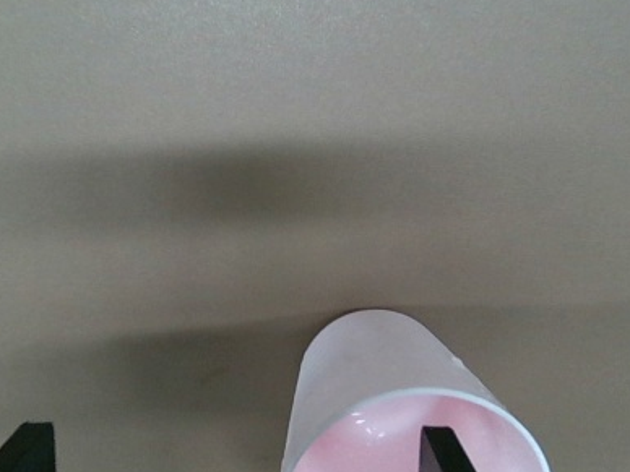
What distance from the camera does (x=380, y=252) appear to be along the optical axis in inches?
9.42

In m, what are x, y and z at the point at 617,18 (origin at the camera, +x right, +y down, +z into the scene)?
(0.107, -0.077, 0.223)

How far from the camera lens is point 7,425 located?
0.810ft

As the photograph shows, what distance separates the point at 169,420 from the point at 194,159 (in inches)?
4.16

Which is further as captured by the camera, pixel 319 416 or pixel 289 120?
pixel 289 120

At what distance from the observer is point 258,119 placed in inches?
8.78

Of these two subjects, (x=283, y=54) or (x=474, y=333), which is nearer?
(x=283, y=54)

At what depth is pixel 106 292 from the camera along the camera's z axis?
0.24m

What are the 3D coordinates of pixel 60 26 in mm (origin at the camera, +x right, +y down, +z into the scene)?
(-88, -72, 209)

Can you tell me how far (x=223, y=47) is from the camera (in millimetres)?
215

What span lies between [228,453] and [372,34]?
0.17m

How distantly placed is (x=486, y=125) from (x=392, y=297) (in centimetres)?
7.3

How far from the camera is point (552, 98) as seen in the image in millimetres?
229

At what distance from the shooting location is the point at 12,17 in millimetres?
207

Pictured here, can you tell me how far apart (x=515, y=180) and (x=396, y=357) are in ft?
0.28

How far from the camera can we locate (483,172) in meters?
0.23

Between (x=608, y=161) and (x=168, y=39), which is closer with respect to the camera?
(x=168, y=39)

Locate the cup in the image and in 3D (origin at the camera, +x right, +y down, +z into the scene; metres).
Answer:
(379,391), at (0.017, 0.041, 0.168)
